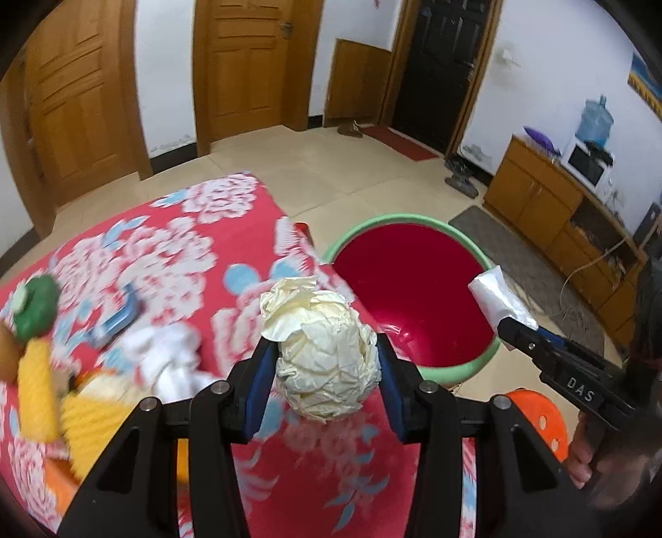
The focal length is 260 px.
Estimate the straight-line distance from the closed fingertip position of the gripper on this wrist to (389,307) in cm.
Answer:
38.1

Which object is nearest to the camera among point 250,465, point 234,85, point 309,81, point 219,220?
point 250,465

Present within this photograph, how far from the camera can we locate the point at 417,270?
1.343 feet

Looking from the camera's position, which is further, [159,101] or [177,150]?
[177,150]

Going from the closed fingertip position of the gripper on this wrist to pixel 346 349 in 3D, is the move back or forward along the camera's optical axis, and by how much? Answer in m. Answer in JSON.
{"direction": "back", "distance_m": 0.033}

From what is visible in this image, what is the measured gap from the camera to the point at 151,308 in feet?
0.635

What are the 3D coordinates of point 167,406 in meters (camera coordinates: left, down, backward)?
(0.055, 0.045, -0.066)

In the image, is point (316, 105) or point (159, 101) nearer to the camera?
point (159, 101)

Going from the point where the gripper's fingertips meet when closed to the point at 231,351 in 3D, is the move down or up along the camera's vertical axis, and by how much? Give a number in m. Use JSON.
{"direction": "down", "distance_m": 0.026}

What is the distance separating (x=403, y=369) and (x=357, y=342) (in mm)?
23

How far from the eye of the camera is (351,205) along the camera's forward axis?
1283mm

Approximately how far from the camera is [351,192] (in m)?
1.368

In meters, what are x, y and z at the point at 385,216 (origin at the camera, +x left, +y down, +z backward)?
(-0.083, -0.083, -0.354)

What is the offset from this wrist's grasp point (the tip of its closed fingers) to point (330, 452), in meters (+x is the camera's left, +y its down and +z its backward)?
(-0.002, 0.088, -0.013)

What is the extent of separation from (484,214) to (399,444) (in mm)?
1731

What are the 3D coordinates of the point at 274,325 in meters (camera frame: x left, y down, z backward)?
(0.023, 0.022, -0.106)

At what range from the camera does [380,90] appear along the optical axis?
207.4cm

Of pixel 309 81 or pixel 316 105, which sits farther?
pixel 316 105

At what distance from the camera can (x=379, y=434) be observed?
0.508 feet

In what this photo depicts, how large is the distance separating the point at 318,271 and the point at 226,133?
203.5cm

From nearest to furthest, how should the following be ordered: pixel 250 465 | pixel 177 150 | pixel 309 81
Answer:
1. pixel 250 465
2. pixel 177 150
3. pixel 309 81

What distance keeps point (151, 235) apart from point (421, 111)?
2.676 meters

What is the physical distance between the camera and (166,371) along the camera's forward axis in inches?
5.13

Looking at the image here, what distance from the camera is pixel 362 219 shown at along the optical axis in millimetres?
1219

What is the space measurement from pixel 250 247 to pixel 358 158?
5.516ft

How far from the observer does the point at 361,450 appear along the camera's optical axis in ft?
0.481

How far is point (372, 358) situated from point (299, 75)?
223.6 cm
